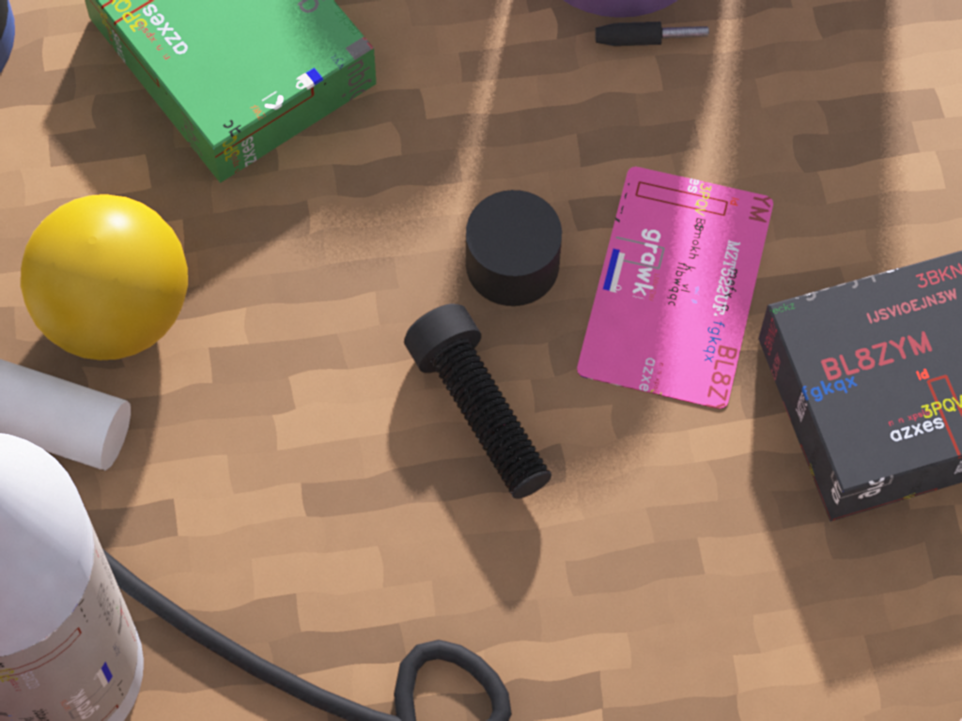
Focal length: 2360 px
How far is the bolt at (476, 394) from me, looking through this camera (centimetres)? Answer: about 80.3 centimeters
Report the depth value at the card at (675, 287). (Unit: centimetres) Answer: about 83.9 centimeters
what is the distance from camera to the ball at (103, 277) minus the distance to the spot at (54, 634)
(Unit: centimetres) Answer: about 11.0 centimeters
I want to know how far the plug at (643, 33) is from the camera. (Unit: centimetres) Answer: about 87.3 centimeters
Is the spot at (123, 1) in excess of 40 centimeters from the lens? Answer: yes
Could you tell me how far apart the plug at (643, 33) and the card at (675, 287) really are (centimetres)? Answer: about 10.2 centimeters
